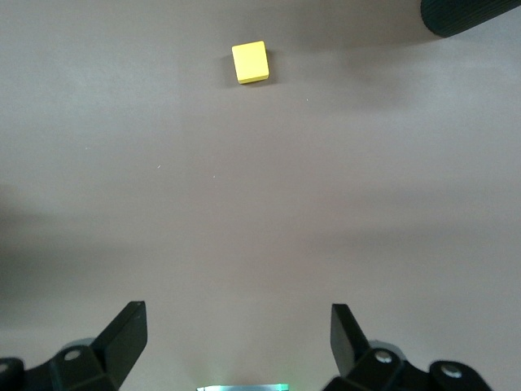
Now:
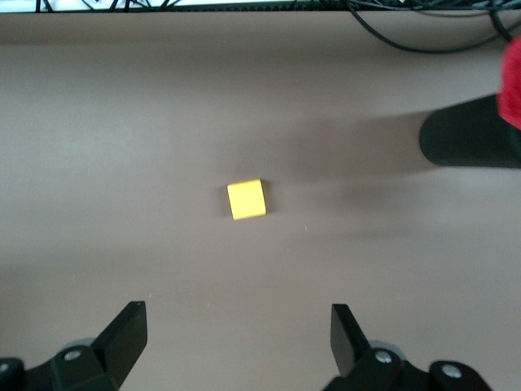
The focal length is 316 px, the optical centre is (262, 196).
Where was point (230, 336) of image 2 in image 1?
[235, 206]
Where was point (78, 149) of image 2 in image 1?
[86, 16]
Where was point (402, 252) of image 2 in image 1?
[399, 125]
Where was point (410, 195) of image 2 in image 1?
[409, 66]
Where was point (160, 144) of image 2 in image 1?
[166, 12]
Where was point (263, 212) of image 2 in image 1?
[267, 74]
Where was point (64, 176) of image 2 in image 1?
[74, 45]
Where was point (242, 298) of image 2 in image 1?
[247, 169]
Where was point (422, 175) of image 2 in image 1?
[422, 46]
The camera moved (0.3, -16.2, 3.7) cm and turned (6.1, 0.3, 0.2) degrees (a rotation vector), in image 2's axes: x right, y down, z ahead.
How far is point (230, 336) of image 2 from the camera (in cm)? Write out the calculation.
Same point in image 1: (235, 206)
Lens distortion: small
With the camera's turn undone = (235, 206) rotated by (-6.1, -0.3, -0.2) degrees = (233, 240)
Disparity in y = 240 − 336 = -96 px
Pixels from centre = 240 − 196 = 44 px
Depth = (focal length × move down − pixels from centre × move ahead) / disparity = (316 × (-16.2) − 44 × 3.7) / (-96) = (-5119.2 − 162.8) / (-96) = -5282 / (-96) = 55.0 cm
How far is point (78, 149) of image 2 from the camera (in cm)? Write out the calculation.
Same point in image 1: (86, 16)
Lens distortion: small
With the camera's turn undone = (86, 16) rotated by (-6.1, -0.3, -0.2) degrees = (93, 58)
Disparity in y = 58 − 149 = -91 px
Pixels from centre = 58 − 196 = -138 px
Depth = (focal length × move down − pixels from centre × move ahead) / disparity = (316 × (-16.2) − (-138) × 3.7) / (-91) = (-5119.2 − (-510.6)) / (-91) = -4608.6 / (-91) = 50.6 cm
